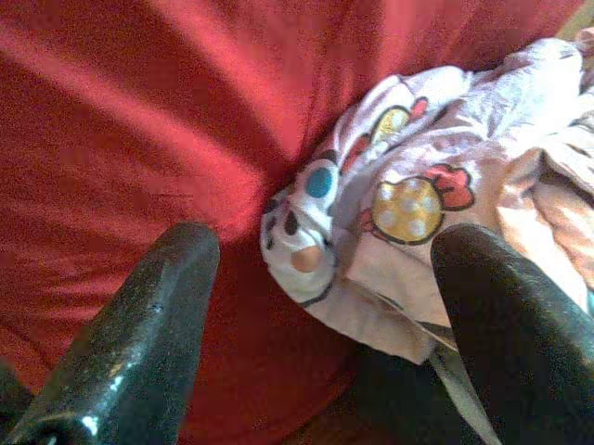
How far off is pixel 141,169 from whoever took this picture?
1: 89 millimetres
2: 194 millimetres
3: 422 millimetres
2
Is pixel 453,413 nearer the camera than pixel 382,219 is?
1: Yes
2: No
2
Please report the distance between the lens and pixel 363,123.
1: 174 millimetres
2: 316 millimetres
2
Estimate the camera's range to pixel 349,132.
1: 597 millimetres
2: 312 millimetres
2
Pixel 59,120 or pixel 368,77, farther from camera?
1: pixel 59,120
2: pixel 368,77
2
